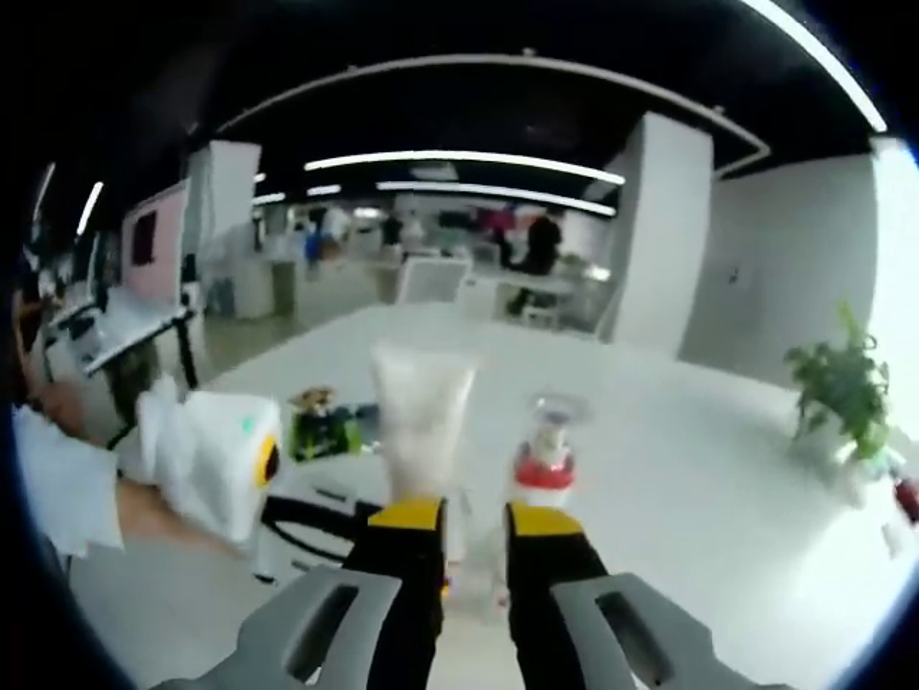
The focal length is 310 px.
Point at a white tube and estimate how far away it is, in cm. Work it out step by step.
Location: (420, 431)
Edges: (379, 422), (464, 422)
Apparent size = 464 - 379 = 85 px
True size ≈ 5.4 cm
Depth = focal length * true size / apparent size = 310 * 5.4 / 85 = 19.7 cm
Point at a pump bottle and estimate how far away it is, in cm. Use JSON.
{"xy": [546, 457], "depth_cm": 17.6}
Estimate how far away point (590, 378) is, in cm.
65.5
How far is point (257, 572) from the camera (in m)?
0.100
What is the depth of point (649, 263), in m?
2.263
